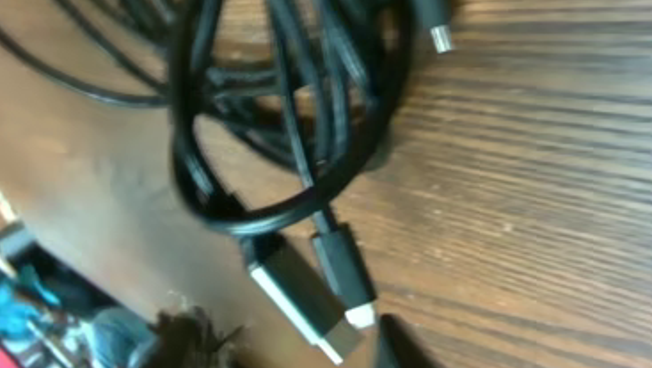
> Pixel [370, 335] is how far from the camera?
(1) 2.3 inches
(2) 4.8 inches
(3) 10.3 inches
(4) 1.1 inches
(3) 10.3 inches
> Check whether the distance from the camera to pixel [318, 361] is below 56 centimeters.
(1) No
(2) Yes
(2) Yes
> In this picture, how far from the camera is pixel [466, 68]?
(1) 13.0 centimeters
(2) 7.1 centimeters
(1) 13.0 centimeters
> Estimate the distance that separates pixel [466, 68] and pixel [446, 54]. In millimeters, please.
5 millimeters
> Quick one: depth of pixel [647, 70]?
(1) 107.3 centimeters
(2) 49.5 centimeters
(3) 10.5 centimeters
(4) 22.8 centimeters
(3) 10.5 centimeters
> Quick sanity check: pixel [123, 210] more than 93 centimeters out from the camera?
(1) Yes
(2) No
(2) No
